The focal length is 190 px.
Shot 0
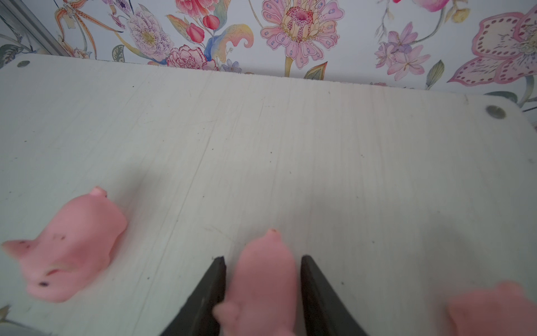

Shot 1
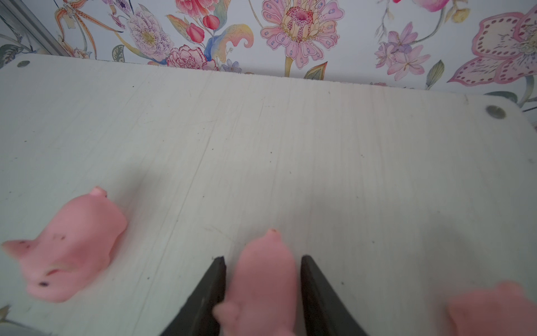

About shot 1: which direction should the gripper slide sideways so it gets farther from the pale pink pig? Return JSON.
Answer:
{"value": "right"}
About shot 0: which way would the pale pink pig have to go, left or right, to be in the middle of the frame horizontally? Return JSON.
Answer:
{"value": "right"}
